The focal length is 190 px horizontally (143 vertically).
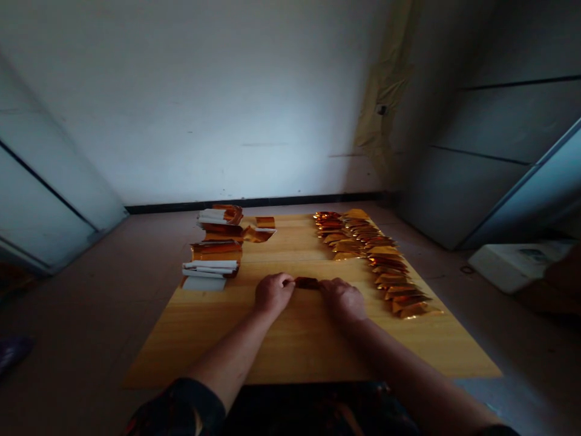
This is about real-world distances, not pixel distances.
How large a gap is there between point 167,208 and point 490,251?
8.096 ft

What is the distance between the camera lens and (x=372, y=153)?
152.6 cm

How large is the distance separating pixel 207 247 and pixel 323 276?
337 mm

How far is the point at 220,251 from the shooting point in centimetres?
53.8

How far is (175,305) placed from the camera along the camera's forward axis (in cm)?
42.9

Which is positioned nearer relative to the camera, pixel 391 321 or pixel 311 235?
pixel 391 321

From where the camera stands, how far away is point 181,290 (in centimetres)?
46.1

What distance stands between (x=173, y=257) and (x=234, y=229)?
156.9 cm

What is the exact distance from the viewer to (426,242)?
1.34m

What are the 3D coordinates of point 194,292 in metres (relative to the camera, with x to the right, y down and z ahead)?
(-0.231, 0.238, 0.455)

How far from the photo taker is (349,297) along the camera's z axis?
375 mm

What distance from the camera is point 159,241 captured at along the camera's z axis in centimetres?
182.1

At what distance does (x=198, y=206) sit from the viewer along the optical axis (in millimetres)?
1910

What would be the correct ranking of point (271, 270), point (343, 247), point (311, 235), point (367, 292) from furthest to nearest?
point (311, 235) → point (343, 247) → point (271, 270) → point (367, 292)

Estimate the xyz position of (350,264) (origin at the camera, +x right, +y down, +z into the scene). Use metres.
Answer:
(0.162, 0.165, 0.524)

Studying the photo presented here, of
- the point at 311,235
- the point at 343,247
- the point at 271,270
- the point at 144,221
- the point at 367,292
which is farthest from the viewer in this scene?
the point at 144,221

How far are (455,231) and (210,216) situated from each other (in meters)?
1.37

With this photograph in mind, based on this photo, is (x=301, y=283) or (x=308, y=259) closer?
(x=301, y=283)

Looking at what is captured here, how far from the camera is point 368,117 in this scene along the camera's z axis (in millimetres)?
1335

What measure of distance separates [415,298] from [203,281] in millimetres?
489

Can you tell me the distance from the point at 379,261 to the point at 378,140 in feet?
4.54

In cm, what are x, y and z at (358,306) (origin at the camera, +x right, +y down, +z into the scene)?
(12.6, 21.9, 36.5)
